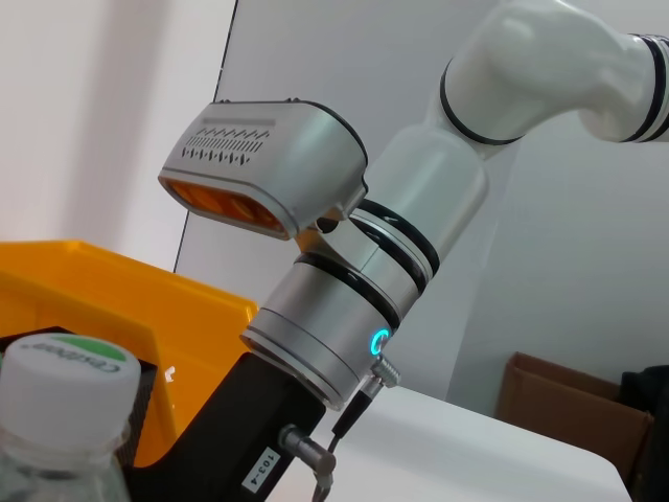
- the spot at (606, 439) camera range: 2.42 meters
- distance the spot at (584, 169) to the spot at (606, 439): 1.05 meters
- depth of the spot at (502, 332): 2.70 meters
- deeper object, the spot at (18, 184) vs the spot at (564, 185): The spot at (564, 185)
